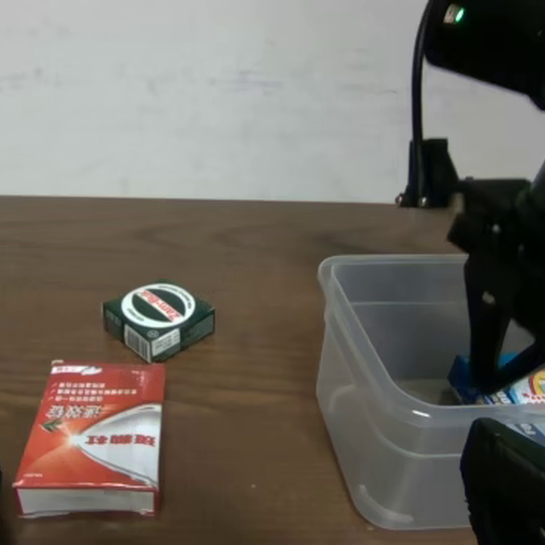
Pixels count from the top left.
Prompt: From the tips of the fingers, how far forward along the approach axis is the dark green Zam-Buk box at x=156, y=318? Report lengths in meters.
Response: 0.240 meters.

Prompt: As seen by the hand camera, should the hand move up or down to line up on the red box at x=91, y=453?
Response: Down.

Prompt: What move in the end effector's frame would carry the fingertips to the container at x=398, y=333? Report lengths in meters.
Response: Right by 0.125 meters, down by 0.117 meters and forward by 0.220 meters.

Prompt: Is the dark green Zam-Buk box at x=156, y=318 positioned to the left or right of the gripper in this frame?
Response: Left.

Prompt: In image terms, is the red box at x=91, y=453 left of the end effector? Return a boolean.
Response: True

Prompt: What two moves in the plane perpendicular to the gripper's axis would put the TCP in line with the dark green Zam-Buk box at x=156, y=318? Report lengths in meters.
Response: Left by 0.046 meters and down by 0.117 meters.

